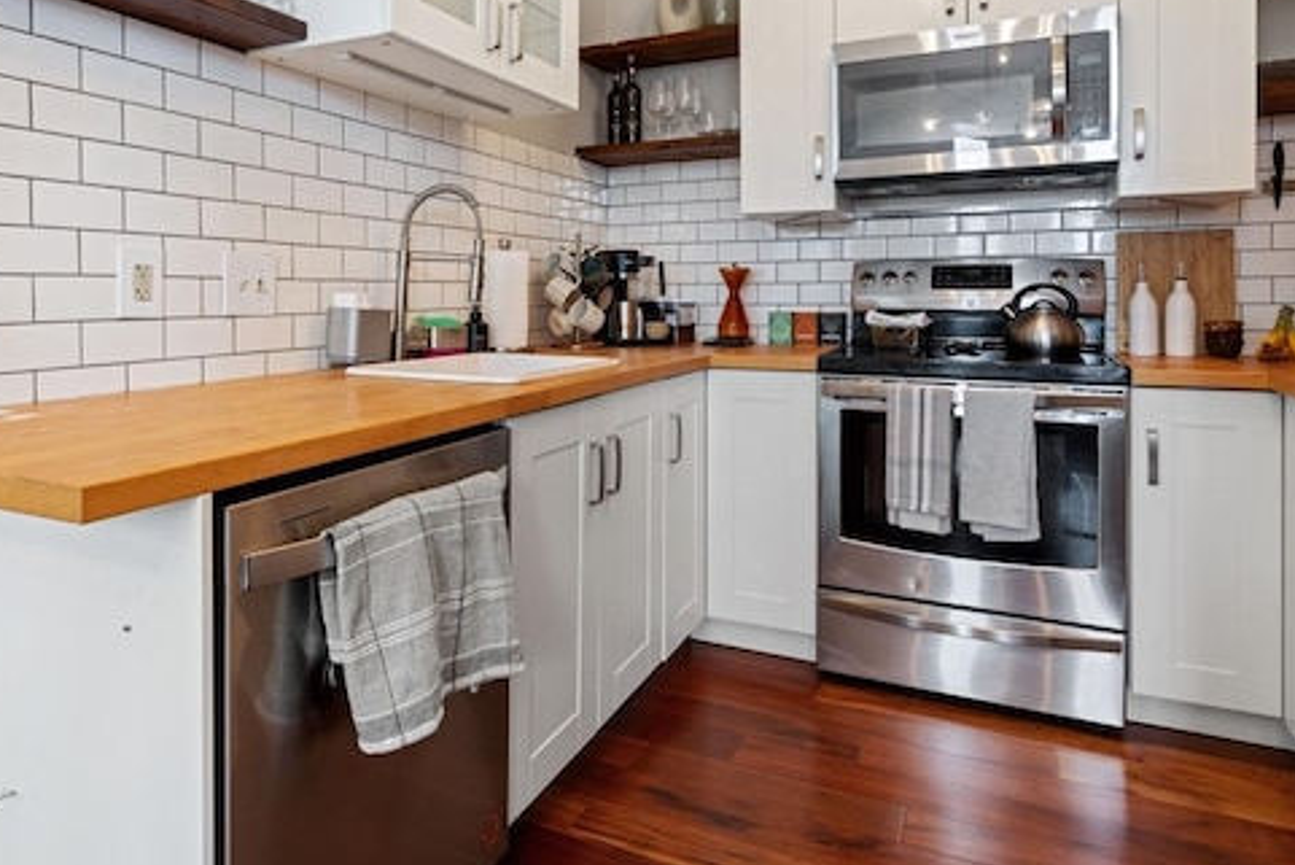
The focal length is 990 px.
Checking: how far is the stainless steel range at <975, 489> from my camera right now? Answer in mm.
2259 millimeters or so.
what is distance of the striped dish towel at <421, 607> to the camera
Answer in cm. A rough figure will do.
It's roughly 135 centimeters from the lens.
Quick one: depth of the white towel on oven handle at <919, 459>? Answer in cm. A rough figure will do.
Depth: 232 centimeters.
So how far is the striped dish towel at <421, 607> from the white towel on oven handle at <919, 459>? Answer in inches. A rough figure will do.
Approximately 54 inches.
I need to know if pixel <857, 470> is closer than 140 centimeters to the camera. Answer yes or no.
No.
